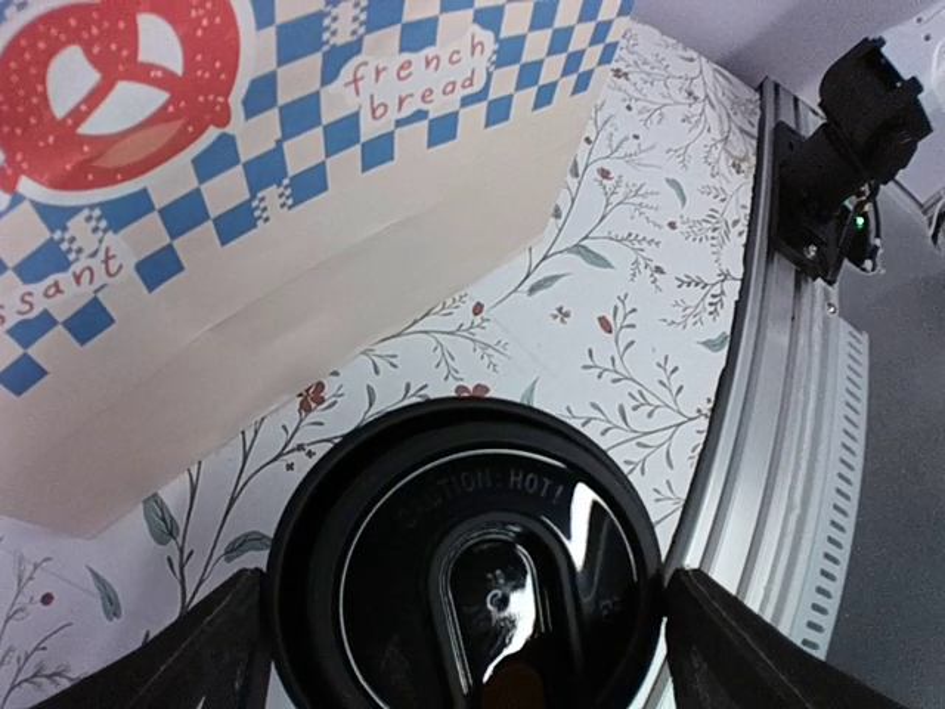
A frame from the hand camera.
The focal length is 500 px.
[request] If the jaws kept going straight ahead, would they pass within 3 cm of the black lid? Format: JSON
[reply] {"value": true}
